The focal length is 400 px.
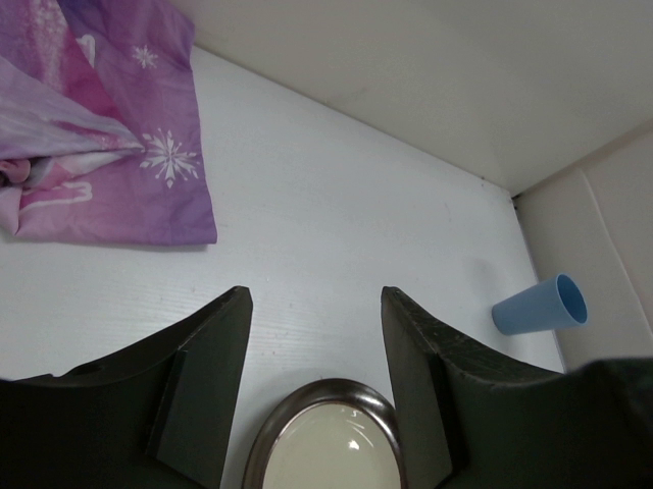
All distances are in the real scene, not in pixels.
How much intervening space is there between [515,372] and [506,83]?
706 millimetres

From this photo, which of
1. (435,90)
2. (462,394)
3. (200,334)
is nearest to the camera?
(462,394)

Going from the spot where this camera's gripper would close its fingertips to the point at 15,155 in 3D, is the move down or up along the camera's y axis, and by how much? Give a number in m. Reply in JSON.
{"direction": "up", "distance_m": 0.098}

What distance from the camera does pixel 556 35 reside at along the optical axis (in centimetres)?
57.7

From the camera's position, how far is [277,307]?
454 mm

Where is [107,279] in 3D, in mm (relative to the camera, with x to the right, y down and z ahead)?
(-203, 27, 363)

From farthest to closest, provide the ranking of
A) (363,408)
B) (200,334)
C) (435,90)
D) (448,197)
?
(448,197) → (435,90) → (363,408) → (200,334)

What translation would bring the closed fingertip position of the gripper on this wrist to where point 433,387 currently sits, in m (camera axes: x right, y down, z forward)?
(0.026, 0.010, -0.073)

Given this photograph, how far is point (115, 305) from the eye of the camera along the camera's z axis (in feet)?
1.172

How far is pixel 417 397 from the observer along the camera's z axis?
9.1cm

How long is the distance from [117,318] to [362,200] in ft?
1.260

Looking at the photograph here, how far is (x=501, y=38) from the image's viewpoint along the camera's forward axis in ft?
1.889

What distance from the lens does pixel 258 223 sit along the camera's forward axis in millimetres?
484

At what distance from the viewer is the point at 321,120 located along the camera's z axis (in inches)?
25.26

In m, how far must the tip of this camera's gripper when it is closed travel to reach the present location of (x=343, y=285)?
0.378

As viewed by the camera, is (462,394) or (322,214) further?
(322,214)

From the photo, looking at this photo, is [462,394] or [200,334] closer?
[462,394]

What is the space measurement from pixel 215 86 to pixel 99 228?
0.881 feet

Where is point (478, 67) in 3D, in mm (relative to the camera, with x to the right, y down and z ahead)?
(233, -287, 621)

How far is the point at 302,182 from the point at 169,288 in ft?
0.797

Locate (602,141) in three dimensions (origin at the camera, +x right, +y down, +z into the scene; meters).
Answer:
(0.560, -0.224, 0.810)

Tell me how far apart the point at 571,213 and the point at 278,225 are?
2.360ft

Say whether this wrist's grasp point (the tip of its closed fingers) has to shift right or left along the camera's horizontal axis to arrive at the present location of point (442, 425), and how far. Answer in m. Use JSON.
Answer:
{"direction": "right", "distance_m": 0.026}

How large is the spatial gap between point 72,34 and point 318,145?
328 mm

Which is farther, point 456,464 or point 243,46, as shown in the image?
point 243,46

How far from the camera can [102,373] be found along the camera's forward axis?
7.0 centimetres

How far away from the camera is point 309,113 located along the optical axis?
63.1cm
